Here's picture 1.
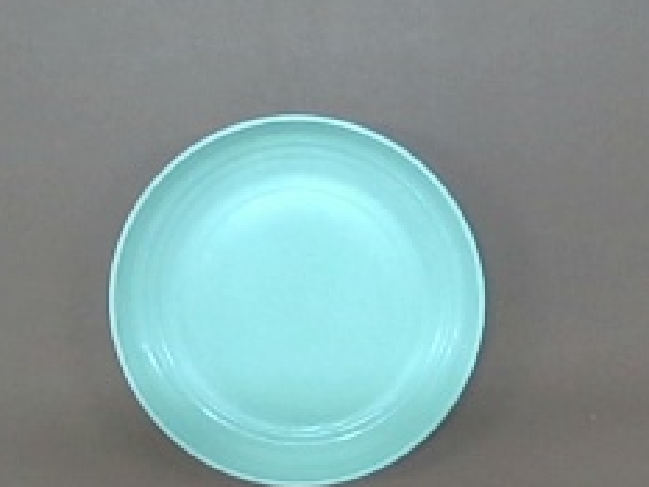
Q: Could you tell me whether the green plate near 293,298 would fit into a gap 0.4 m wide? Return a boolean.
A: true
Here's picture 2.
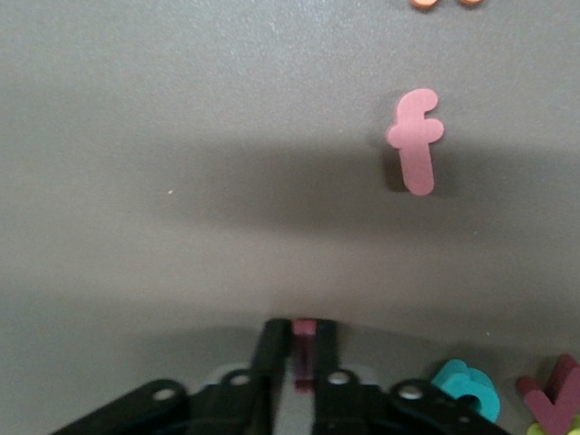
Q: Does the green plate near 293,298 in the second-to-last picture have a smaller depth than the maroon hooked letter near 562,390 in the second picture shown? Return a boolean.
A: false
